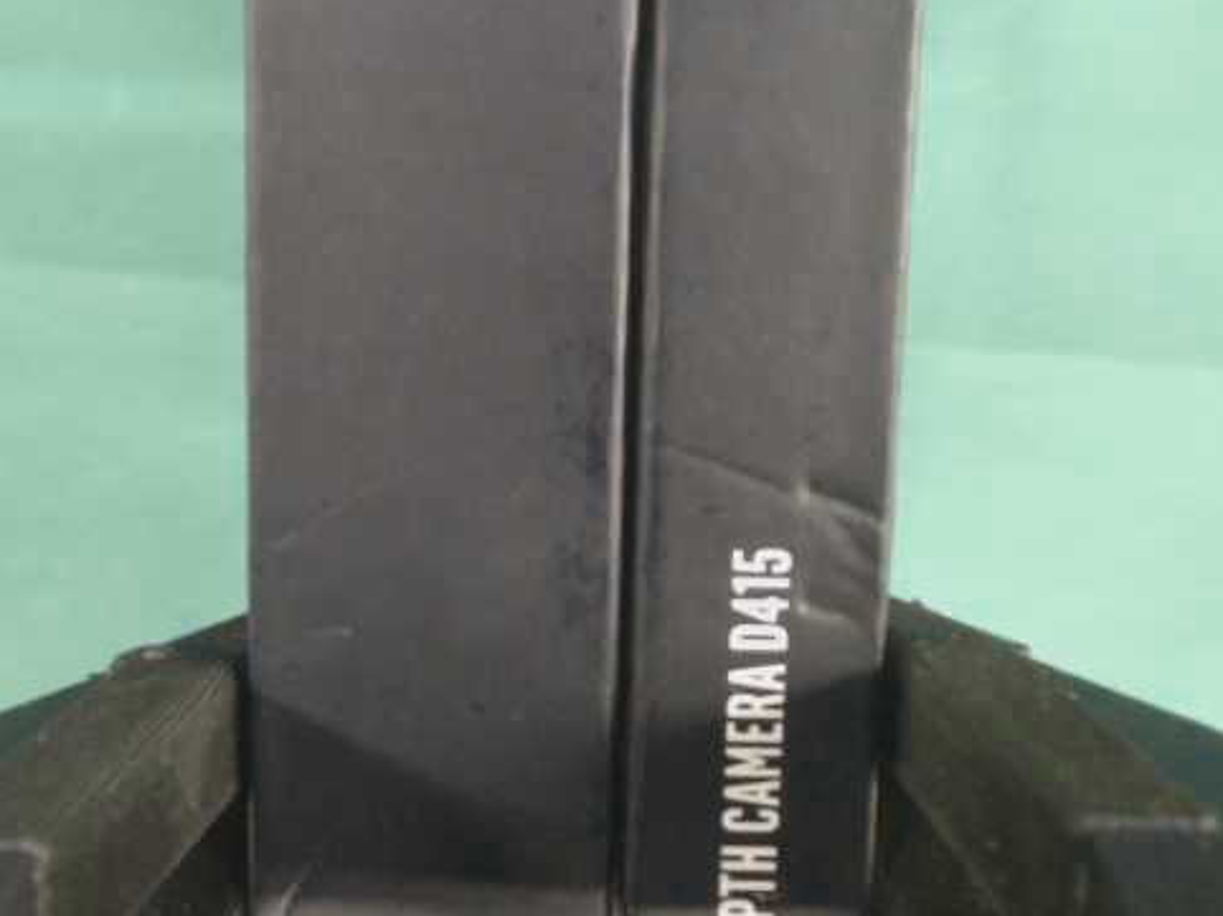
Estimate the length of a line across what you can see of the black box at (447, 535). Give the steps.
Actual size ~ 2.7 cm
Edge pixels: (255, 535), (617, 535)
Size in pixels = 617 - 255 = 362 px
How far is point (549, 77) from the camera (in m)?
0.106
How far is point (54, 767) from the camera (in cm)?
10.8
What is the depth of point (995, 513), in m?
0.293
